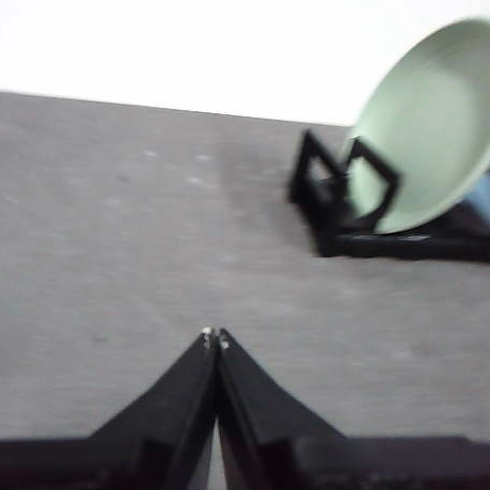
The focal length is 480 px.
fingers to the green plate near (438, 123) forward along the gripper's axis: 34.9cm
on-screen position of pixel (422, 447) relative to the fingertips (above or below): Below
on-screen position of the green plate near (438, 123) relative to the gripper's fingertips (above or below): Above
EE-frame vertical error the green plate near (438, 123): Up by 2.2cm
